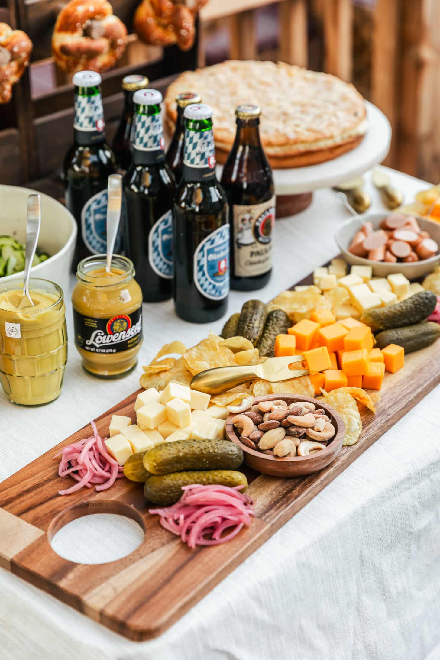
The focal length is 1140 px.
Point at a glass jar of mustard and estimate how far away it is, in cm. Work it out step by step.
Pixel: (107, 316)
Edges: (105, 255), (110, 377)
Size in pixels = √((110 − 105)² + (377 − 255)²) = 122 px
True size ≈ 11.5 cm
Distance = focal length × true size ÷ size in pixels = 1140 × 11.5 ÷ 122 = 107.5 cm
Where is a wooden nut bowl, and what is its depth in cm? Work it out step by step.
Pixel: (291, 461)
Edges: (233, 441), (342, 439)
Size in pixels = √((342 − 233)² + (441 − 439)²) = 109 px
True size ≈ 9.3 cm
Distance = focal length × true size ÷ size in pixels = 1140 × 9.3 ÷ 109 = 97.3 cm
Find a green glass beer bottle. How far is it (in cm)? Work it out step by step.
Pixel: (200, 226)
Edges: (198, 103), (202, 321)
Size in pixels = √((202 − 198)² + (321 − 103)²) = 218 px
True size ≈ 22.0 cm
Distance = focal length × true size ÷ size in pixels = 1140 × 22.0 ÷ 218 = 115.0 cm
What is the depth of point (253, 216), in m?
1.207
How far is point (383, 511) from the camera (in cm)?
100.1
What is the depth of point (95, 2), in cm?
129.1
